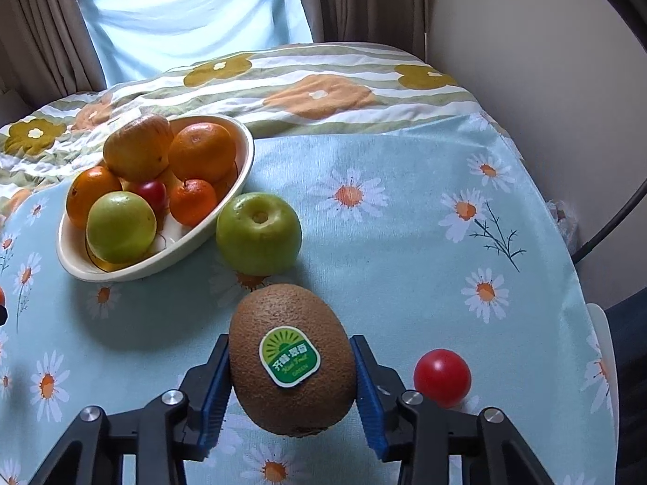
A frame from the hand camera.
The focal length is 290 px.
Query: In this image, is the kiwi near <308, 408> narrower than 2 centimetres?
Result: no
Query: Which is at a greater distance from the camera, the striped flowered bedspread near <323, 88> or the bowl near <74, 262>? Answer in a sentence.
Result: For the striped flowered bedspread near <323, 88> versus the bowl near <74, 262>, the deeper object is the striped flowered bedspread.
